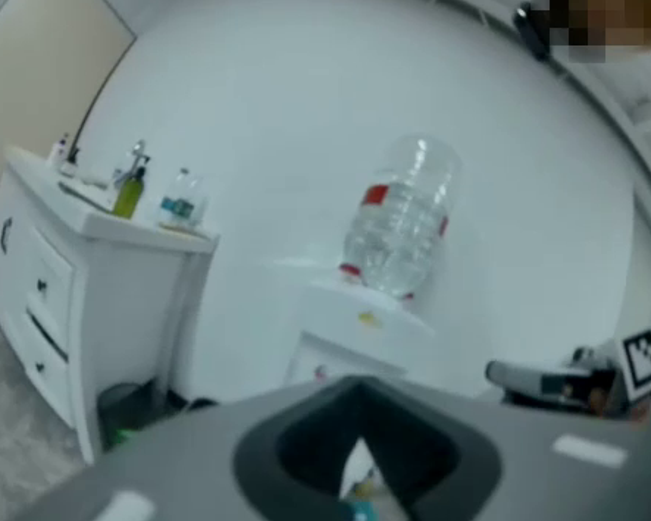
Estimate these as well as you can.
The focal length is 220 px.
Measured from the camera, the spot at (181, 231) is 66.6 centimetres away.
Measured from the camera, the spot at (268, 234) is 79.5 centimetres away.
Measured from the camera, the spot at (415, 138) is 51.7 centimetres away.
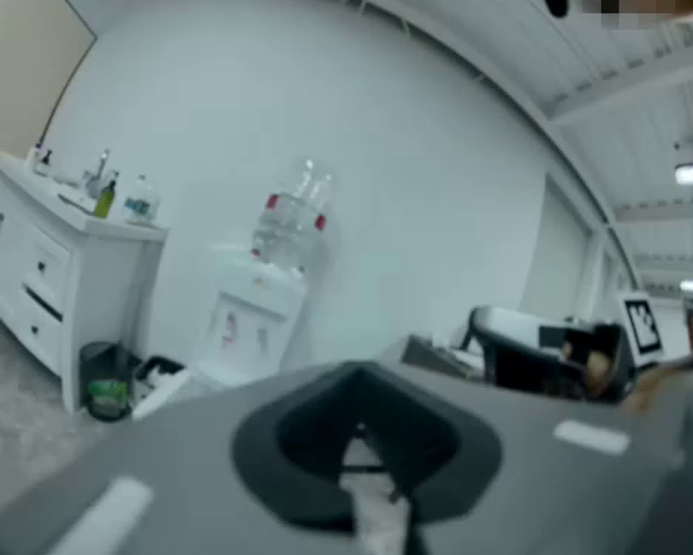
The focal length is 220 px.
Measured from the camera, the spot at (310, 278) is 101.6 centimetres away.
Measured from the camera, the spot at (208, 93) is 80.9 centimetres away.
Measured from the camera, the spot at (550, 252) is 149.4 centimetres away.
